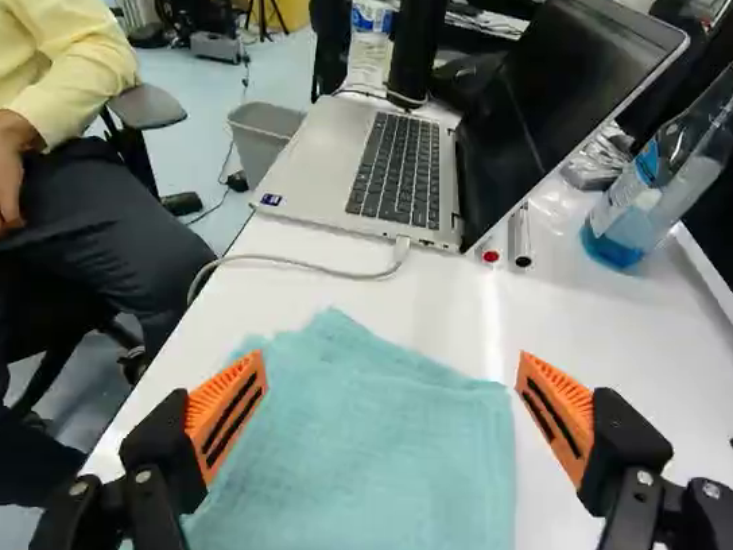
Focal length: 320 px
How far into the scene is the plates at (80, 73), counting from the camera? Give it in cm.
This photo doesn't show any plates.
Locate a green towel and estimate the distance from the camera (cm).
(360, 472), 17.4 cm
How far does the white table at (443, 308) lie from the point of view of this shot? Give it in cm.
28.7 cm or so.
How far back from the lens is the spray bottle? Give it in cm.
I'd say 29.2 cm.
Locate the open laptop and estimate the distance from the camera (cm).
(394, 170), 41.9 cm
